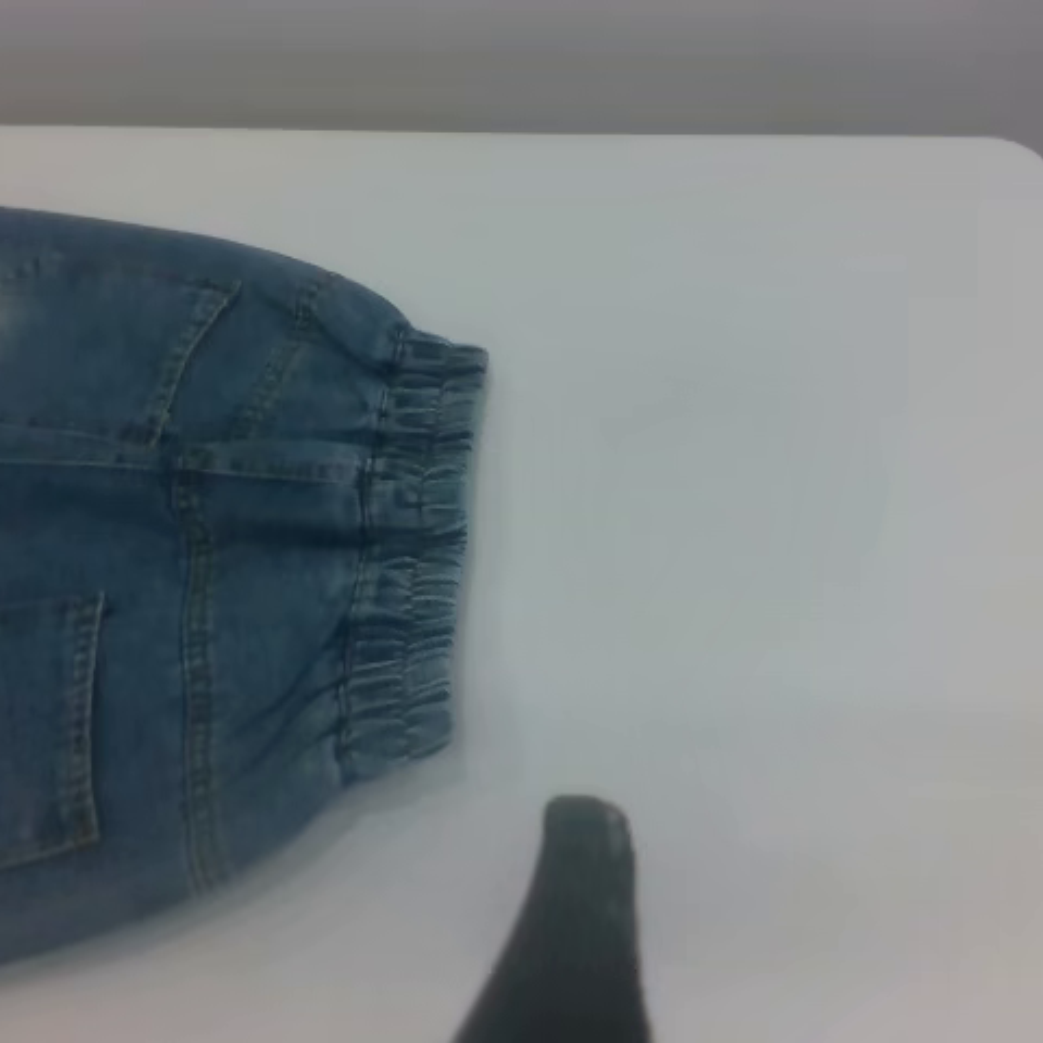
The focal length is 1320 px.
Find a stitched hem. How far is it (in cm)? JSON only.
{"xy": [396, 718], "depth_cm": 49.3}
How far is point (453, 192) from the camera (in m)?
0.700
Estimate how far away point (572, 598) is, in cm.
52.3
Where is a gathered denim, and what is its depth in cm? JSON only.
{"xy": [131, 479], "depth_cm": 55.0}
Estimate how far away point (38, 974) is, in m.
0.443
